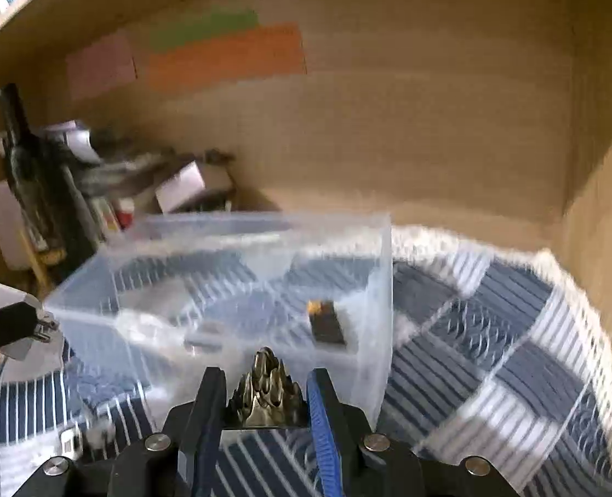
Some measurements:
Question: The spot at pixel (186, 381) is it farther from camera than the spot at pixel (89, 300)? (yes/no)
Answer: No.

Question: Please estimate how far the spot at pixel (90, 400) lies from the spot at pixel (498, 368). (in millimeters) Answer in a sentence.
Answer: The spot at pixel (498, 368) lies at a distance from the spot at pixel (90, 400) of about 320 millimetres.

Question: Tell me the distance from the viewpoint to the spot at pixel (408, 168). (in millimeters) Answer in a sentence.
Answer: The estimated depth of the spot at pixel (408, 168) from the camera is 374 millimetres.

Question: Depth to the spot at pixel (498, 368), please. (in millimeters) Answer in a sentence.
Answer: From the lens, the spot at pixel (498, 368) is about 213 millimetres away.

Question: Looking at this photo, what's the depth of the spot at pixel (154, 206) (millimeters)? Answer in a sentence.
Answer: The spot at pixel (154, 206) lies at roughly 395 millimetres from the camera.

